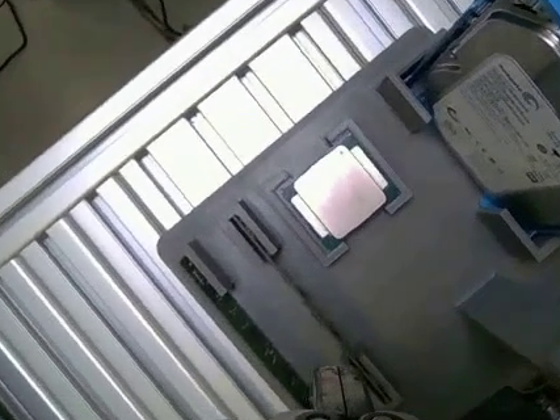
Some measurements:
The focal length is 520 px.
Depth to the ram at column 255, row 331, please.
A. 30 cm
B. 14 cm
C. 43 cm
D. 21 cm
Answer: A. 30 cm
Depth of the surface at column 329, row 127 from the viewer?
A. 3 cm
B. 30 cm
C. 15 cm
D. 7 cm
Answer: B. 30 cm
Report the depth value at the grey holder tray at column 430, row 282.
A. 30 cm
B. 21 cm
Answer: A. 30 cm
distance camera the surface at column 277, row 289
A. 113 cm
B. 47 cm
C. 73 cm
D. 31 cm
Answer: D. 31 cm
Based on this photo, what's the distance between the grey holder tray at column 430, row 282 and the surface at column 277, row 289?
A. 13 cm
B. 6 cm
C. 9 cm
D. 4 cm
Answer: C. 9 cm
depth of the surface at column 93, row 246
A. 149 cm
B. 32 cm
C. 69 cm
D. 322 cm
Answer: B. 32 cm
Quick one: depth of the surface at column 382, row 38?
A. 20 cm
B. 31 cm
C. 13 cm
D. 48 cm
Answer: B. 31 cm
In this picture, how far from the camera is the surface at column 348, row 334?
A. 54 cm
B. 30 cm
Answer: B. 30 cm
